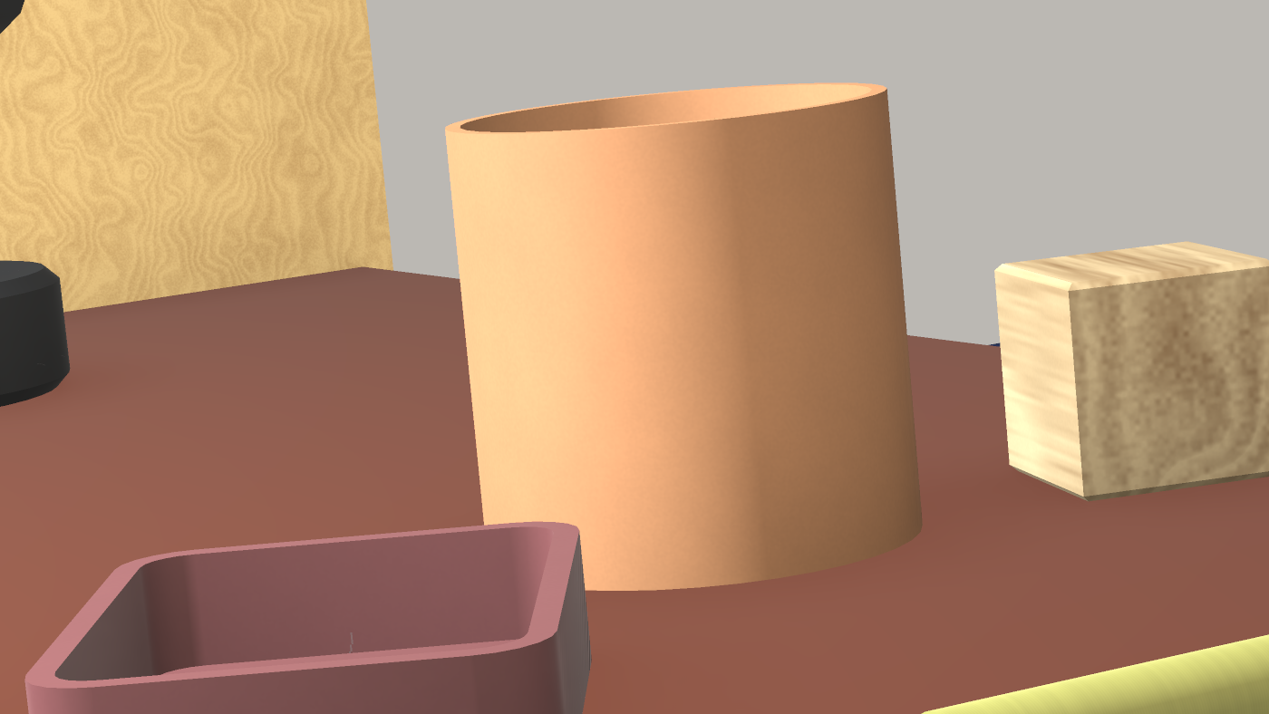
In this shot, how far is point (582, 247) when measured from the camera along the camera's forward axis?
681 mm

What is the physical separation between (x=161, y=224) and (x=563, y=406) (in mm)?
591

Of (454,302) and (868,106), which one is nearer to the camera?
(868,106)

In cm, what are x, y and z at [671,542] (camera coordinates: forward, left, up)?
(68.5, -0.7, -3.5)

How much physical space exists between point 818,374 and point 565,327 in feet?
0.161

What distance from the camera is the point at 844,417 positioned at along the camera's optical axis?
69.2cm

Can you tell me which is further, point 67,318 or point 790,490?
point 67,318

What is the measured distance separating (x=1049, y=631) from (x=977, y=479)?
0.493ft

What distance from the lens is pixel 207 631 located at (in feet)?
2.109

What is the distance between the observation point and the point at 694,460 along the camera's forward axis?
2.240 feet

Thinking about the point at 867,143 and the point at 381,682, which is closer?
the point at 381,682

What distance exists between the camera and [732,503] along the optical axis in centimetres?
68.4

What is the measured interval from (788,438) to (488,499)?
0.218 feet

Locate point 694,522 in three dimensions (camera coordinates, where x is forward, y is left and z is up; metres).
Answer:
(0.684, -0.011, -0.031)

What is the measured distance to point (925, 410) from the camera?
34.14 inches

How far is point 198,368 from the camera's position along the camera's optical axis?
1.064 meters

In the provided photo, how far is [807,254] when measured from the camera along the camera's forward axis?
0.685 metres
